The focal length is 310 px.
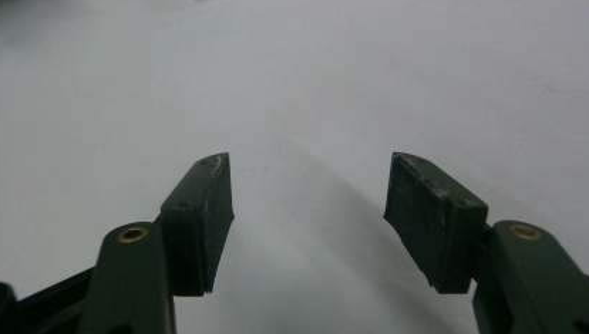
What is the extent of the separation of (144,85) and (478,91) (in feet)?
0.63

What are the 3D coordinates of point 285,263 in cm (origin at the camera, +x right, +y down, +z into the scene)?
(-0.4, 4.1, 13.1)

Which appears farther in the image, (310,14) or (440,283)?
(310,14)

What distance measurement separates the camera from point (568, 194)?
0.12 m

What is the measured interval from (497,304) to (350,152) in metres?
0.09

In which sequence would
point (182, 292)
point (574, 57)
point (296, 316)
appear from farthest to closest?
point (574, 57) > point (296, 316) > point (182, 292)

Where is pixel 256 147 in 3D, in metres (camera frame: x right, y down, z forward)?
(-0.019, -0.010, 0.160)

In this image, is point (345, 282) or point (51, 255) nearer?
point (345, 282)

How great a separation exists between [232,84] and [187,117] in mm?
33

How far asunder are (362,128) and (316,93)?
0.111ft

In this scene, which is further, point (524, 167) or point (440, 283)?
point (524, 167)

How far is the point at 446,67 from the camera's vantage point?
0.16 metres

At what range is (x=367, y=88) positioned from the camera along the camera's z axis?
0.16m

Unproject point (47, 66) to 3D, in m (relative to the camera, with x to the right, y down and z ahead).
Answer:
(-0.191, -0.078, 0.236)

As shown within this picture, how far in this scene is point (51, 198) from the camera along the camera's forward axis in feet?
0.58

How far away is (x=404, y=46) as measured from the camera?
0.550 feet

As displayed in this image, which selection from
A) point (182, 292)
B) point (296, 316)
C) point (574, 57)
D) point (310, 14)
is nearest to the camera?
point (182, 292)

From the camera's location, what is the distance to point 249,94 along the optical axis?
17.7 cm

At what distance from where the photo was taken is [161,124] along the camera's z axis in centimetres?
18.2

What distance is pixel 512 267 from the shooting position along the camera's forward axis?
5.7 cm

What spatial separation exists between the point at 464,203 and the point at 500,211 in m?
0.07

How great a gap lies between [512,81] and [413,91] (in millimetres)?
44

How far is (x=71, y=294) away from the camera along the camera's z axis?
0.205 ft
